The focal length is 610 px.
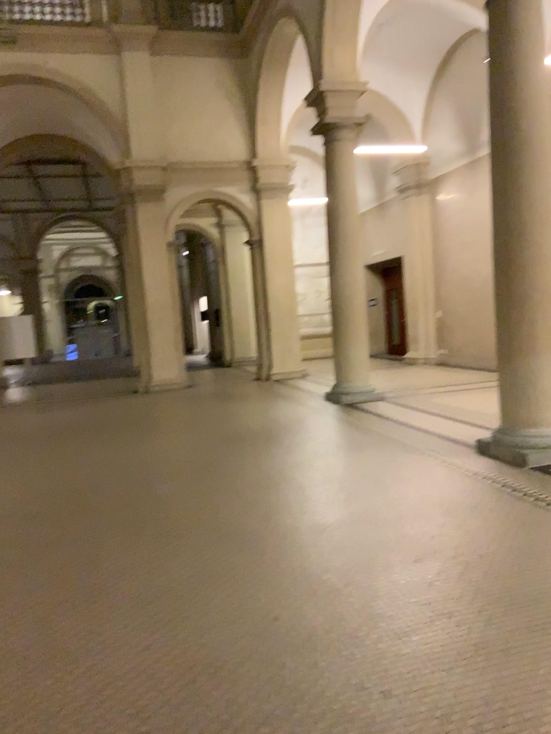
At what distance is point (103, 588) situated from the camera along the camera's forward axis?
328cm

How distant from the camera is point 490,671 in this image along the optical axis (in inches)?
92.2

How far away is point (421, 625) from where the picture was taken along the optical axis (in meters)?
2.70

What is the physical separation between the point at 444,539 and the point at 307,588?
3.29 ft

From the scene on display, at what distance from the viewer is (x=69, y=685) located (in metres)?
2.41

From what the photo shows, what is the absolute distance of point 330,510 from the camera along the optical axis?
4320 mm

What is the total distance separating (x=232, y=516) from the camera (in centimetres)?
433

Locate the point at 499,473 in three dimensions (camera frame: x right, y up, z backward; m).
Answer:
(1.79, -0.91, -4.87)

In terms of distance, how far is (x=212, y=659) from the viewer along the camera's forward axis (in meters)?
2.54

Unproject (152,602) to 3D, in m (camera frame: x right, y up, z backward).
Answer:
(-0.62, -1.23, -3.08)

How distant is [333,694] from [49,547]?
92.5 inches

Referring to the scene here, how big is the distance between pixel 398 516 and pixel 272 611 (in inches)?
57.7

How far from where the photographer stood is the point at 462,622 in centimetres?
270

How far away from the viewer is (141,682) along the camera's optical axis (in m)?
2.40

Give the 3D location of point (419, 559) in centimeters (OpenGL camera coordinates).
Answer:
(80, -111, -340)
